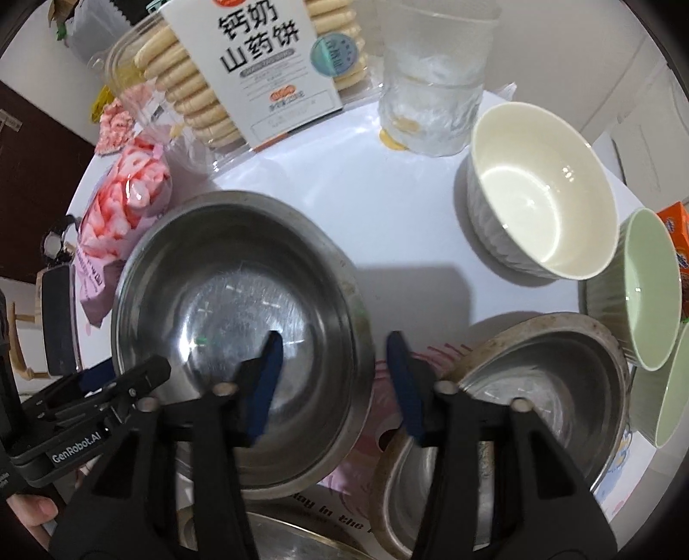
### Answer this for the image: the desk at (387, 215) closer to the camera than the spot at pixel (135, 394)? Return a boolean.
false

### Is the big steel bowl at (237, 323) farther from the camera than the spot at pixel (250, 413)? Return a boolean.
true

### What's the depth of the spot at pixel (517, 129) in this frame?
~12.6 centimetres

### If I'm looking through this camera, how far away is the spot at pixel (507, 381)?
~13.9 centimetres

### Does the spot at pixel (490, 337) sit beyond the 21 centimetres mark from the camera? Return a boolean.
false

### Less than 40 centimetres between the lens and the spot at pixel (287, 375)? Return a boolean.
true

